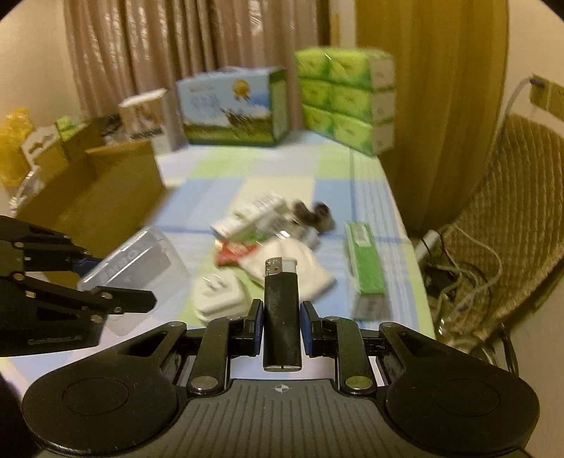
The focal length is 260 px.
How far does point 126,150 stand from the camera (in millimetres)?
470

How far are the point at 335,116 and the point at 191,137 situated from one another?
1.357ft

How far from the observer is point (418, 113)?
635 mm

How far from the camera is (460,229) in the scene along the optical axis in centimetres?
73.3

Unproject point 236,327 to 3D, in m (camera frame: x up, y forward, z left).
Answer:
(-0.033, 0.100, 0.018)

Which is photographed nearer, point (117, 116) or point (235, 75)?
point (235, 75)

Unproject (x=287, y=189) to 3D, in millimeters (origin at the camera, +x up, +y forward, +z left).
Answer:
(107, 511, -12)

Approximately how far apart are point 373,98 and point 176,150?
22.14 inches

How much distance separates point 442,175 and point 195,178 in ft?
2.549

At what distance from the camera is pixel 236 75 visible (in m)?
0.540

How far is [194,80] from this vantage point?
1.891 ft

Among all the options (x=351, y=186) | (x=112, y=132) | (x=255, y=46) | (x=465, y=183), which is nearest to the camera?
(x=351, y=186)

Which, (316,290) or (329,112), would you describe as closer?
(316,290)

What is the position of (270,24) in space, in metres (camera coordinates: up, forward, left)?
(1.204, 1.078, 0.059)

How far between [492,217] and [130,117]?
108.9 cm

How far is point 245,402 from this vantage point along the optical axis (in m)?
0.051

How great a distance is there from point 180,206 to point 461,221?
854mm

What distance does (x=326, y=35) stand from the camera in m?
1.113

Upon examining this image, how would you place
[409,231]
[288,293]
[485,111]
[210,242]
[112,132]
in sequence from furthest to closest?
[112,132]
[409,231]
[485,111]
[210,242]
[288,293]

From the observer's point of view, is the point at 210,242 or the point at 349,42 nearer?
the point at 210,242

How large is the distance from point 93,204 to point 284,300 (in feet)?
1.157

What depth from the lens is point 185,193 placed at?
530mm

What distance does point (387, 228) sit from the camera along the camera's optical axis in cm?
40.8
